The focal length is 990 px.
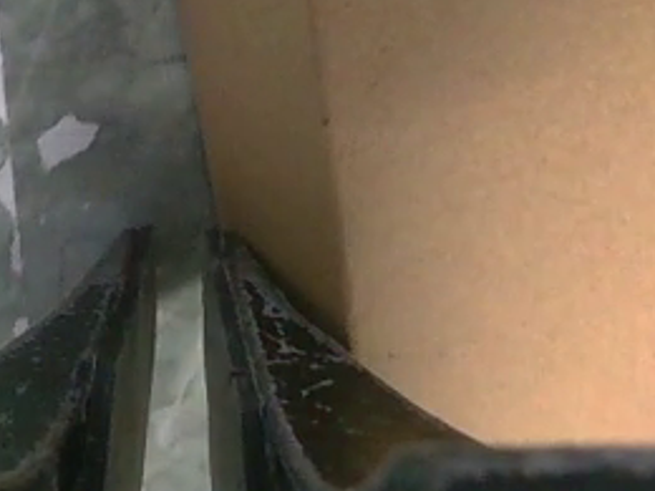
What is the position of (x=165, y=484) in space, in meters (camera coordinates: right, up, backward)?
(-0.029, -0.041, -0.175)

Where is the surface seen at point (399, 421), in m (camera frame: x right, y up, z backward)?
(0.005, -0.014, -0.081)

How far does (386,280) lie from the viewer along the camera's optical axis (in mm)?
109

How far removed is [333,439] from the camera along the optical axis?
0.076 m

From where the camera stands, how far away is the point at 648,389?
5.32 inches

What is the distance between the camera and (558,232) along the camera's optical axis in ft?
0.380

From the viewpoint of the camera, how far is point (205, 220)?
0.510ft

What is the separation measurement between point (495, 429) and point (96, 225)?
0.062 m

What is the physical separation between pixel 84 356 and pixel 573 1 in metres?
0.061

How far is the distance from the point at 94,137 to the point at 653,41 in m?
0.074

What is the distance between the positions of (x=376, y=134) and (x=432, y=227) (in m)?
0.014

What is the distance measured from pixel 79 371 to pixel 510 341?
0.168 feet

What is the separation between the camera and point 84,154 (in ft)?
0.456

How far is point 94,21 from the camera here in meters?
0.131

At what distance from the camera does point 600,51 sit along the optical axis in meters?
0.106

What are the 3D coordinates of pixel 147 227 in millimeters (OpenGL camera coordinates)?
(-27, 3, -148)

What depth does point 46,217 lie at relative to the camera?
140 mm

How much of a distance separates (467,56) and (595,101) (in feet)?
0.057
